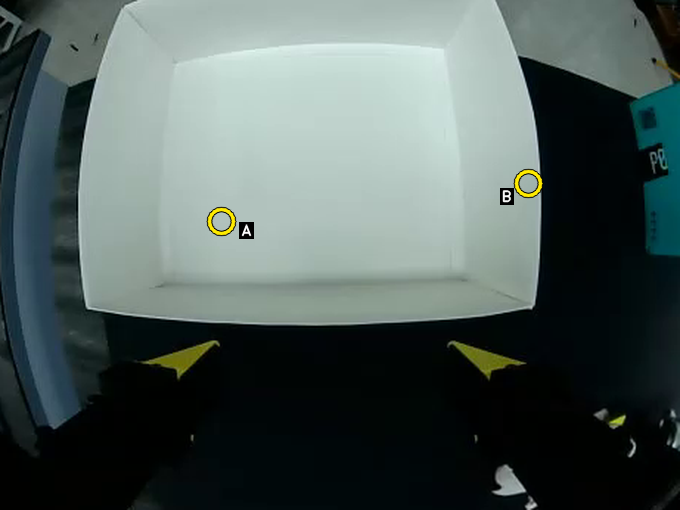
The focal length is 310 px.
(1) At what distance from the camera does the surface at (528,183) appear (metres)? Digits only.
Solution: 0.214
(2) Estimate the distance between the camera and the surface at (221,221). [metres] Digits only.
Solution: 0.340
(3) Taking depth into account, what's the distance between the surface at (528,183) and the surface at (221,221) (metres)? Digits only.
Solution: 0.316
